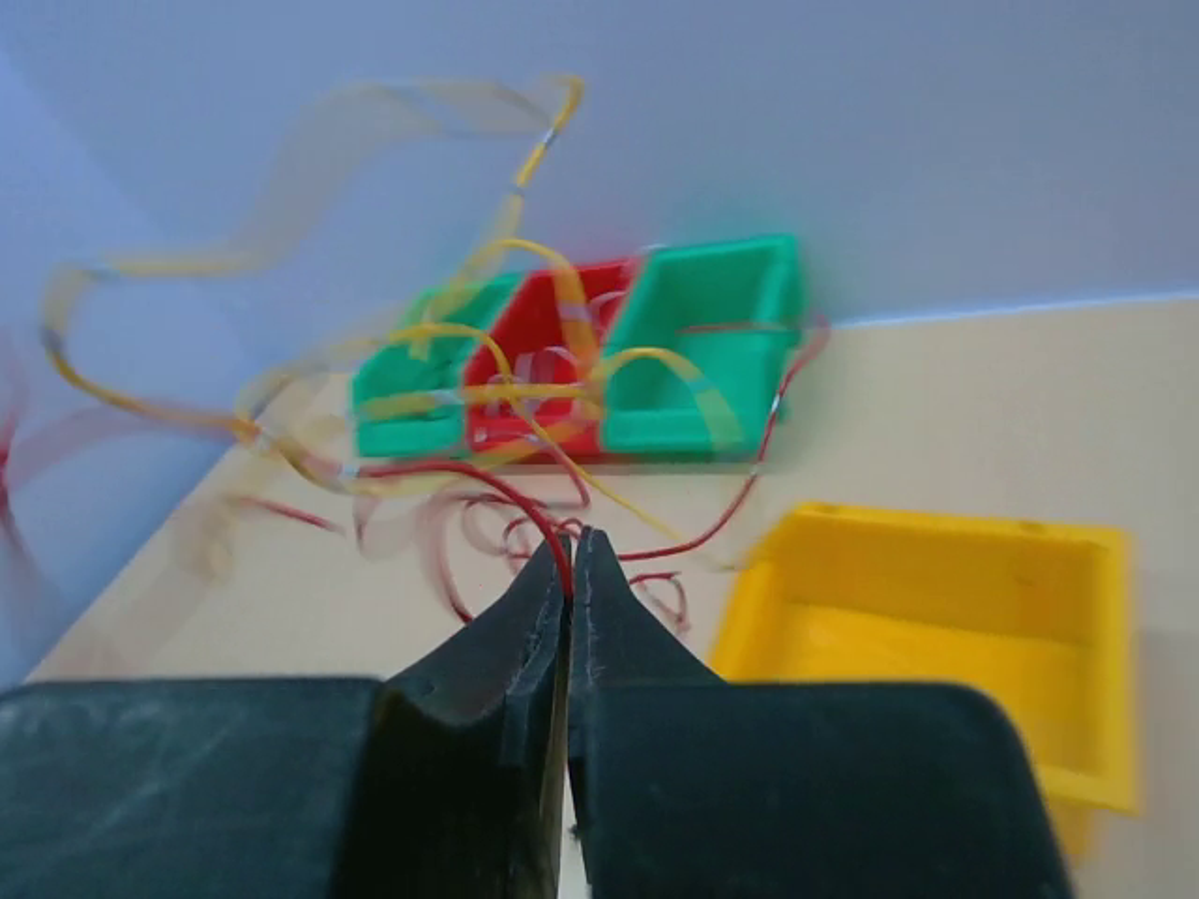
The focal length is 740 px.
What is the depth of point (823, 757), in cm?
3.2
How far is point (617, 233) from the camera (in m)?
0.615
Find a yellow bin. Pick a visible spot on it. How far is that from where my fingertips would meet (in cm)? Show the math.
Where the fingertips would meet: at (577, 550), depth ≈ 14.9 cm
Yellow bin: at (937, 618), depth ≈ 37.2 cm
Forward = object depth − fingertip depth = 37.2 − 14.9 = 22.3 cm
Right of the fingertips ≈ 17.4 cm
Down from the fingertips ≈ 6.4 cm
Distance = √(forward² + right² + down²) = √(22.3² + 17.4² + 6.4²) = 29.0 cm
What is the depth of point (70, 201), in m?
0.712
